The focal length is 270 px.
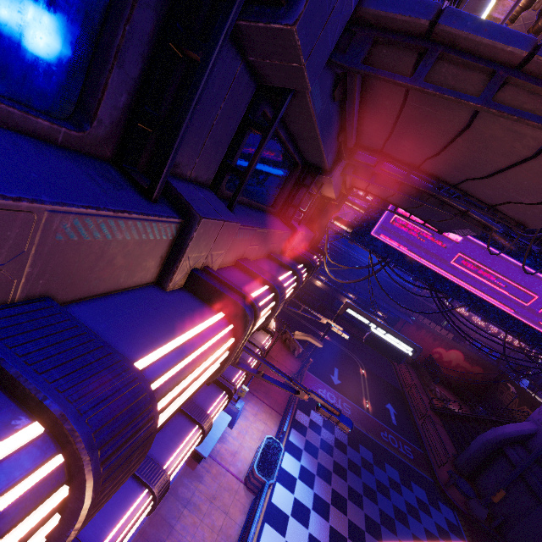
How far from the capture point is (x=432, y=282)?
16641 millimetres

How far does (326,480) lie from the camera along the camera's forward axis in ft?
45.1

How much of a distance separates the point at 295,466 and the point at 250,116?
51.3 ft

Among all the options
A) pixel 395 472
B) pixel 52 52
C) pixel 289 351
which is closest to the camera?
pixel 52 52

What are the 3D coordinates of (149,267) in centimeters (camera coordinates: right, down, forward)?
(-100, -3, 223)

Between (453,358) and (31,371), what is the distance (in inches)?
1819

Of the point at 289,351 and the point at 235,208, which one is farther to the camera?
the point at 289,351

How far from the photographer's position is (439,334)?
3734cm

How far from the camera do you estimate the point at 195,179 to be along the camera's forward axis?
2.82 meters

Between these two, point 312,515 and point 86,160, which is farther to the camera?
point 312,515

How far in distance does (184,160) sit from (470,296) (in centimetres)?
1871

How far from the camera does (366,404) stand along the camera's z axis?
22.6m

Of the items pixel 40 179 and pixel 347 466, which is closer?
pixel 40 179

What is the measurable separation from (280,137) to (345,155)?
7.52 feet

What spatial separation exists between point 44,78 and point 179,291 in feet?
5.56

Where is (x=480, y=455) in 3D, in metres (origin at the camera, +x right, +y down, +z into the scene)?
(15.21, 13.37, 19.67)

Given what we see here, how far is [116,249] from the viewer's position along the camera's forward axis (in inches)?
70.3

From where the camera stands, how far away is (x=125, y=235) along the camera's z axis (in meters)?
1.79

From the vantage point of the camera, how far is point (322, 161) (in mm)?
5809

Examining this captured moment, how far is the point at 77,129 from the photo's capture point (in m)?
1.70

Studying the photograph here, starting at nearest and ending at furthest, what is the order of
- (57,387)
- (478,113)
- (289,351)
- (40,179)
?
(57,387)
(40,179)
(478,113)
(289,351)

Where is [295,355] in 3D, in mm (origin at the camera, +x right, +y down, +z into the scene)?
(2122, 7156, 23016)

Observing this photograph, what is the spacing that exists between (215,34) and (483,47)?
2.39 meters
